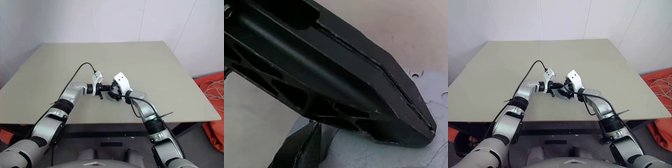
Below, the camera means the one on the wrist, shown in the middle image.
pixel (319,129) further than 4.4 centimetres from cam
yes
